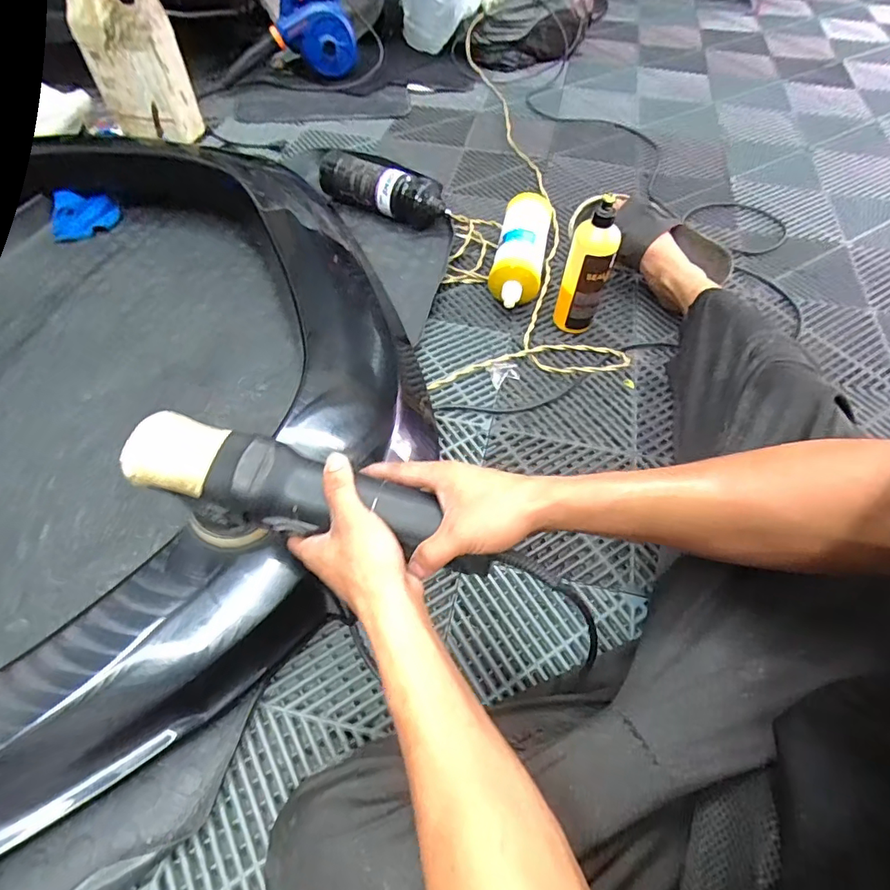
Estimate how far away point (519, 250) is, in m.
0.829
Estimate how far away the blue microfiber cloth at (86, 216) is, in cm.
95.4
